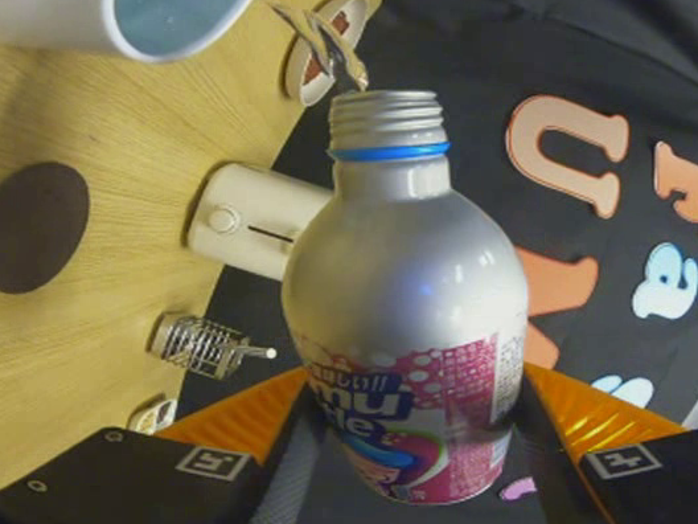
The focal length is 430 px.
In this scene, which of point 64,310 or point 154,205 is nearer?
point 64,310

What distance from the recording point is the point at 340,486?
823mm

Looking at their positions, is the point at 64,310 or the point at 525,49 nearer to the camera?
the point at 64,310

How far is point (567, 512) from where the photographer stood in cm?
7.3

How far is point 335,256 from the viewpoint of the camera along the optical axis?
0.333ft

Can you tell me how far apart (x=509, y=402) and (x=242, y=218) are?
1.280ft

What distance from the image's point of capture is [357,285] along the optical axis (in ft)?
0.318

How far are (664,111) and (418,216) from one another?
3.399 ft

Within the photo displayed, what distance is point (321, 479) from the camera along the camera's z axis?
819 mm

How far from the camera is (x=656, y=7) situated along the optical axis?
1.891 feet

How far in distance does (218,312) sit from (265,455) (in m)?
0.740

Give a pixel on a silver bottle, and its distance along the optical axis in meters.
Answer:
(403, 278), 0.094 meters

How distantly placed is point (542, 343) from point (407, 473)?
0.797 meters

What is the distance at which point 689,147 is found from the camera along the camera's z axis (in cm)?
76.7

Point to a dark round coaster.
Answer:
[31, 228]

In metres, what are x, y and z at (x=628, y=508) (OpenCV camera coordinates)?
(0.048, 0.056, 0.055)

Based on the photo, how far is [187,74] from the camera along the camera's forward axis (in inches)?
11.12

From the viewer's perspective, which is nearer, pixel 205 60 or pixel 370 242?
pixel 370 242

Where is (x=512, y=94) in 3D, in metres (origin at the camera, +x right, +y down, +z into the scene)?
(0.324, -0.385, 0.765)
